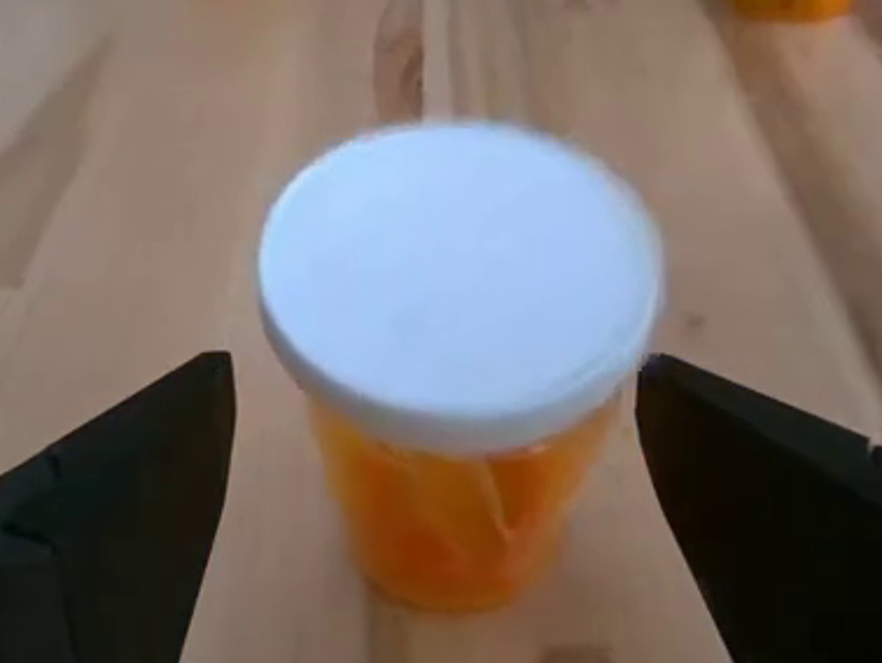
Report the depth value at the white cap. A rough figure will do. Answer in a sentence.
The photo places the white cap at a depth of 8 cm.
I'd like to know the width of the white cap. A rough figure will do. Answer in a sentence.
A gripper closing on the white cap needs an opening of about 4 cm.
